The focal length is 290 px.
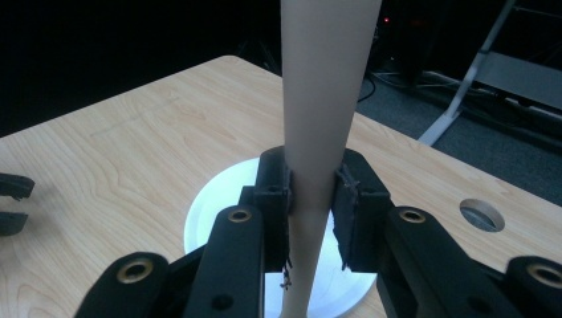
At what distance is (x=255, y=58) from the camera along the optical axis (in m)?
1.574

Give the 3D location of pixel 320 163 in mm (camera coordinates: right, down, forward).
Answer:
(11, 1, 83)

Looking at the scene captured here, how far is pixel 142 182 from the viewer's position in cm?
35.9

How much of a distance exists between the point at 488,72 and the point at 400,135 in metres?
1.278

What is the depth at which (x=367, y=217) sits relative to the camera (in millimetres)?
76

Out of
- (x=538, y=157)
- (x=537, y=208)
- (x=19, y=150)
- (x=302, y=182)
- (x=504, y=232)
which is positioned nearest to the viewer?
(x=302, y=182)

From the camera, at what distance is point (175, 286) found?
0.201 ft

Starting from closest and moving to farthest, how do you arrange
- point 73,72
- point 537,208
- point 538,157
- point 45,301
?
point 45,301 < point 537,208 < point 73,72 < point 538,157

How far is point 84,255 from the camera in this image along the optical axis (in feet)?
0.933

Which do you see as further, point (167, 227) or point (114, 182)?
point (114, 182)

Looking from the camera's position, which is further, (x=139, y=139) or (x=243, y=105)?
(x=243, y=105)

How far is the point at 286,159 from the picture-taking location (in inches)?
3.49

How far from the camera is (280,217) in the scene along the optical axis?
7.7cm

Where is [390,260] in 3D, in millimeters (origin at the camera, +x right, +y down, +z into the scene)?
(28, 26, 73)

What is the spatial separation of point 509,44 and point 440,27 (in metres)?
0.333

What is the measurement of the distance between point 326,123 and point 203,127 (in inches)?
15.61

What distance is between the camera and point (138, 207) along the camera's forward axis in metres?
0.331

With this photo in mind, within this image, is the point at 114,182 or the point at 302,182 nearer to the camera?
the point at 302,182

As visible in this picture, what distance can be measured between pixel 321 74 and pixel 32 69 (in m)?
1.391

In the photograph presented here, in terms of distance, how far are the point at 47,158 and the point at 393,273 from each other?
1.507ft

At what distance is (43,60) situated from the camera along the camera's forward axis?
1.067 meters

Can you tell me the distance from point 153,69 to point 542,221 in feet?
5.012

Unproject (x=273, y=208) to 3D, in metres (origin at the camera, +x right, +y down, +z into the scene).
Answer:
(-0.002, 0.013, 0.076)
